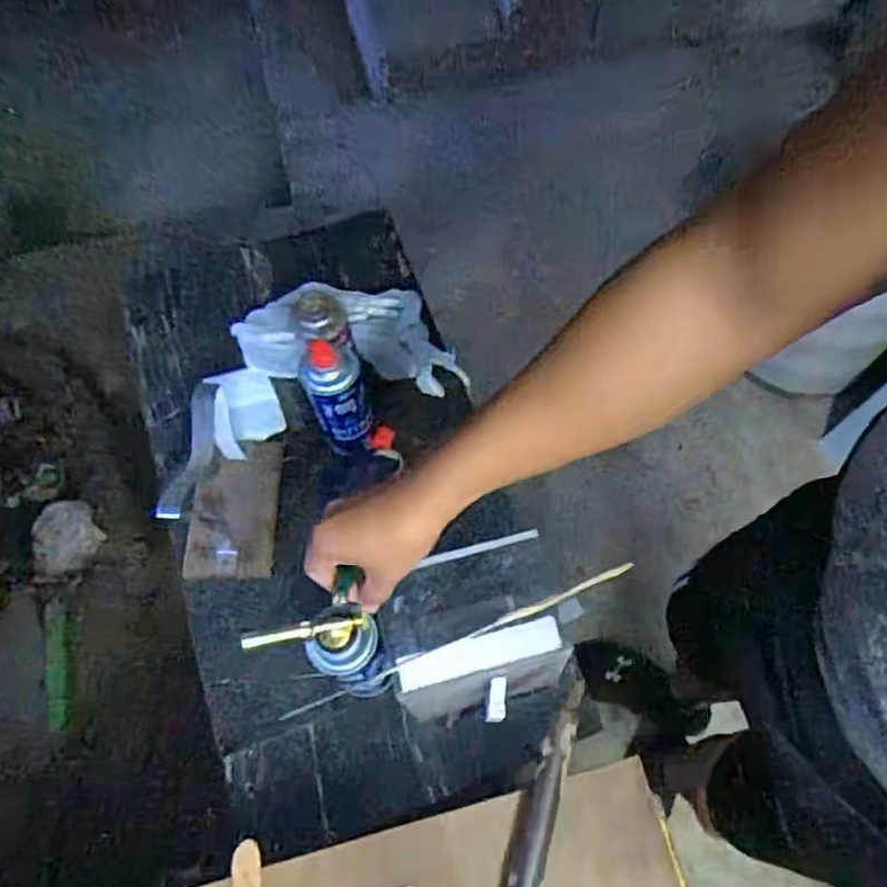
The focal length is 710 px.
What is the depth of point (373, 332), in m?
0.954
